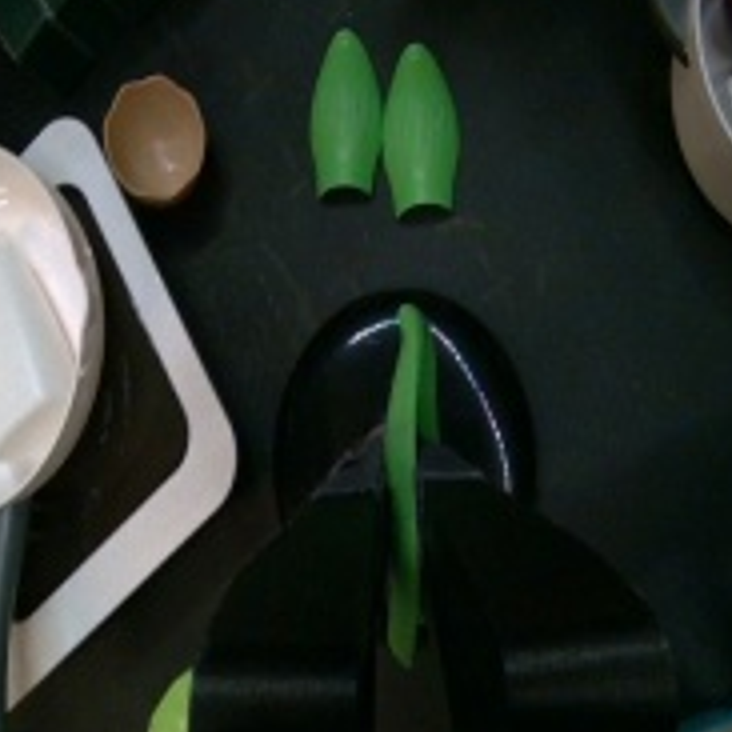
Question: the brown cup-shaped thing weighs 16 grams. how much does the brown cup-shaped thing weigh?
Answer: it weighs 16 grams.

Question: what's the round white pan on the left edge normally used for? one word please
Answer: cooking

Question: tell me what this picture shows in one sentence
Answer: a black gripper is over a dark countertop with a long green piece between its jaws, a shiny black rounded object below it, two green pointed pieces, a little brown cup-shaped thing and some light-coloured cookware around the edges.

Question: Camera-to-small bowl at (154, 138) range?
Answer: 11.7 in

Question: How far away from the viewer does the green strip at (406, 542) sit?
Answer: 4.7 in

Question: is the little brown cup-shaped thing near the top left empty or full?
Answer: it looks empty.

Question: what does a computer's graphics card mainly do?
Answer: renders images for the display

